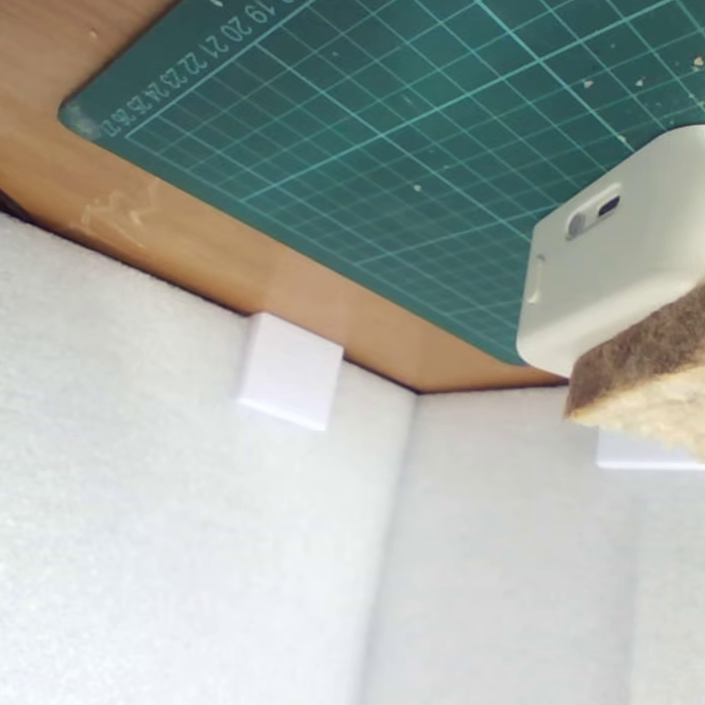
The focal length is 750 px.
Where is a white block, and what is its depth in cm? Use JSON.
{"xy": [290, 358], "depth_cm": 52.8}
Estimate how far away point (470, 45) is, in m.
0.235
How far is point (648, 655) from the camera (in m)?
0.419
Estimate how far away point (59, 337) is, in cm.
43.9
